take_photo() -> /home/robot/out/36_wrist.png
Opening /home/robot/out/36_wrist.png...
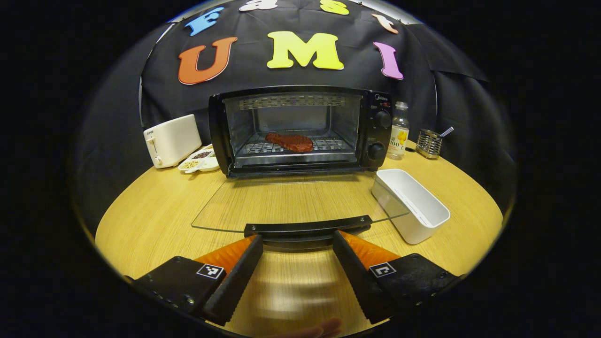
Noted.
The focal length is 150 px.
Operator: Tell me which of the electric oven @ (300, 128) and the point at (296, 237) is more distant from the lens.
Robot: The electric oven @ (300, 128).
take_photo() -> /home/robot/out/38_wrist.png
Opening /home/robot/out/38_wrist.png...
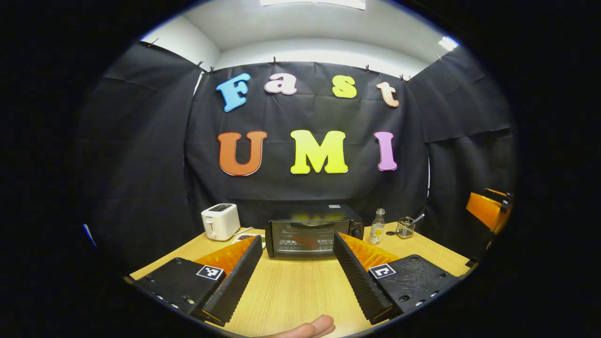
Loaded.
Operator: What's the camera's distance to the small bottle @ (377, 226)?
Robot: ~51.0 cm.
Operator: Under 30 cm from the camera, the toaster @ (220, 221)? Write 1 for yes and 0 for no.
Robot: 0
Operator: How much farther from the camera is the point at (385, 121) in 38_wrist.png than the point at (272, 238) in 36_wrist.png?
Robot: 71.0 cm.
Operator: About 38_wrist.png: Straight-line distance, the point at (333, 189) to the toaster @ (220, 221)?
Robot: ~61.2 cm.
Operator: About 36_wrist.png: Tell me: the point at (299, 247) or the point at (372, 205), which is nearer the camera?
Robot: The point at (299, 247).
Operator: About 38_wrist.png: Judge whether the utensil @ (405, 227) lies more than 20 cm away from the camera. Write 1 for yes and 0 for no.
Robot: 1
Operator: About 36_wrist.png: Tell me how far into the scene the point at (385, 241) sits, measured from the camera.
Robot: ~15.5 cm.
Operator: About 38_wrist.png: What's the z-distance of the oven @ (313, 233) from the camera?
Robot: ~45.4 cm.
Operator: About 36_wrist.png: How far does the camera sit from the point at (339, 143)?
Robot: ~31.7 cm.
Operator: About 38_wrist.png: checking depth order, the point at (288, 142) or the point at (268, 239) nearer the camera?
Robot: The point at (268, 239).
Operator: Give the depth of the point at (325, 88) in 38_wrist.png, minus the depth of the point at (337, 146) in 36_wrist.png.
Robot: 55.2 cm.
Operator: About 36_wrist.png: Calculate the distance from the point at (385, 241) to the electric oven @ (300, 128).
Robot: ~40.7 cm.
